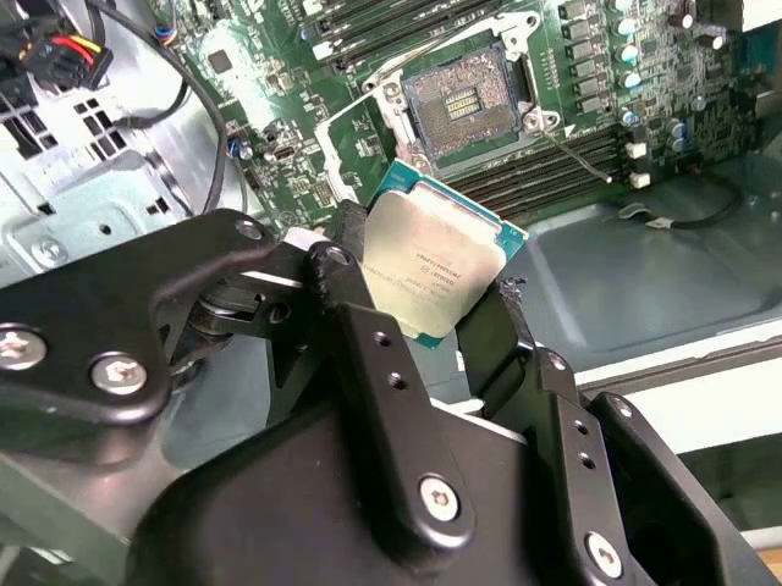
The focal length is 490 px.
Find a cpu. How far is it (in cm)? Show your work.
Location: (434, 261)
Endpoints: (365, 225), (482, 293)
Span in pixels = sqrt((482 - 365)^2 + (293 - 225)^2) = 135 px
Actual span ≈ 4.2 cm
Distance = focal length * actual span / span in pixels = 490 * 4.2 / 135 = 15.2 cm
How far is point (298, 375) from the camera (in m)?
0.10
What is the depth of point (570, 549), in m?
0.07
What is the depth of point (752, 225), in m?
0.25
